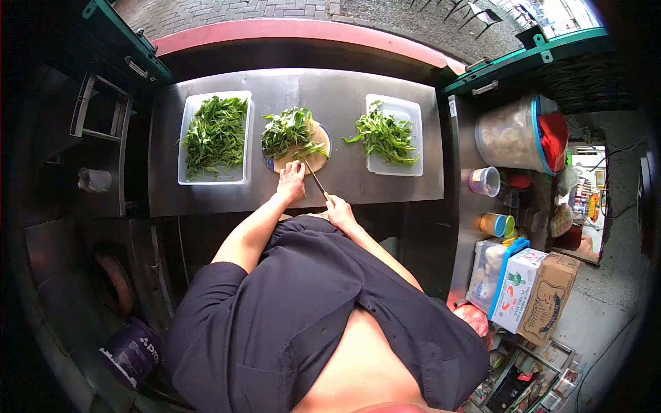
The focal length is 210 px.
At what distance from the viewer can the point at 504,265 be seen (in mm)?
761

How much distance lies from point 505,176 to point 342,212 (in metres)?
1.059

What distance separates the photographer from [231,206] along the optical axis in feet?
2.738

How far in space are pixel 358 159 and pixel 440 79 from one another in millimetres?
914

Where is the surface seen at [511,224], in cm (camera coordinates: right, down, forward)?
(107.0, 10.9, 92.5)

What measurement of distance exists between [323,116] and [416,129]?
0.433 metres

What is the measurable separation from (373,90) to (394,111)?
0.487 ft

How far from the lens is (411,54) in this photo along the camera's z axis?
0.842m

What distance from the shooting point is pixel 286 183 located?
697 millimetres

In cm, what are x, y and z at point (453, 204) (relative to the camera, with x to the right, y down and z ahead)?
(65.2, -0.5, 101.0)

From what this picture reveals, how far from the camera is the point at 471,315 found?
3.022 feet

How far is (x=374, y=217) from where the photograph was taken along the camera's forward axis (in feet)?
5.454

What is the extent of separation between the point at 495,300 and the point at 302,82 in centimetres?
140.3

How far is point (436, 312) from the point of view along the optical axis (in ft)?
0.830

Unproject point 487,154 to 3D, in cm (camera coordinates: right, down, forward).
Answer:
(83.2, -27.8, 88.9)

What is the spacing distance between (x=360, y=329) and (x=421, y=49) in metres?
1.253

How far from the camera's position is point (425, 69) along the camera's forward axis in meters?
1.047

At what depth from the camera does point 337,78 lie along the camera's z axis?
812 millimetres
